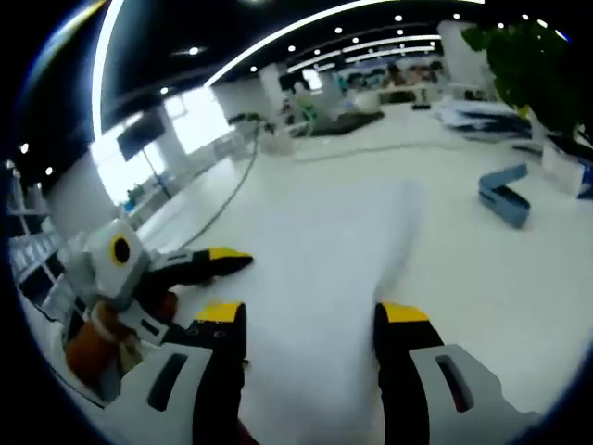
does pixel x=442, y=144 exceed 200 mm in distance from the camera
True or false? true
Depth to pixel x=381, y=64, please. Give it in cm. 370 cm
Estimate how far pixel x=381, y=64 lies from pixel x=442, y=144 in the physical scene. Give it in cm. 534 cm
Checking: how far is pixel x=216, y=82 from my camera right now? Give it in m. 3.87 m
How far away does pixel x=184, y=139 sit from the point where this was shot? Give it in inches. 139 in
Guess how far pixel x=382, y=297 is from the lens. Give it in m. 0.13 m
